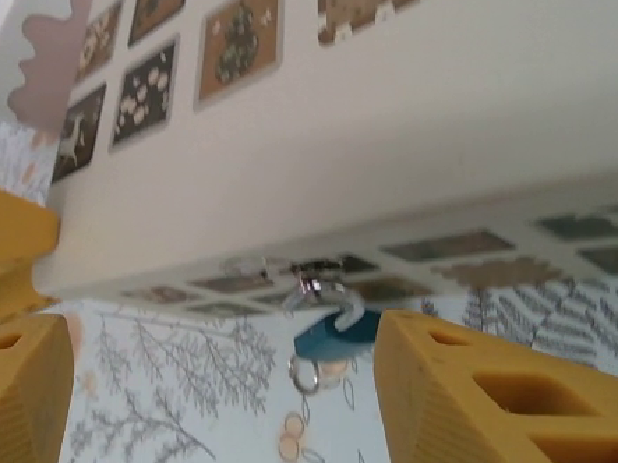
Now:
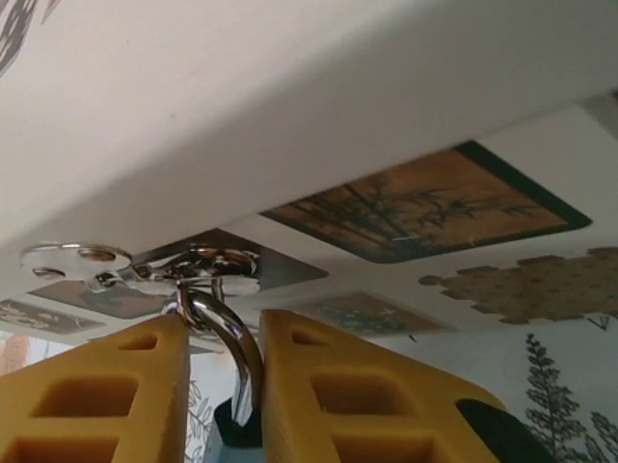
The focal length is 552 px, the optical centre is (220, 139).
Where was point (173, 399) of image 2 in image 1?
on the gripper
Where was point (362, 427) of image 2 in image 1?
on the gripper
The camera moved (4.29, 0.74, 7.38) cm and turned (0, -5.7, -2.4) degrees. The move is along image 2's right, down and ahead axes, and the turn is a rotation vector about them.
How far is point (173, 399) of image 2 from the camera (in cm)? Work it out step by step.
In image 1: it moves with the camera, so can't triangulate
Depth ≈ 6.8 cm
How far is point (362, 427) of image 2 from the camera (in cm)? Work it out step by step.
In image 1: it moves with the camera, so can't triangulate
Depth ≈ 6.0 cm
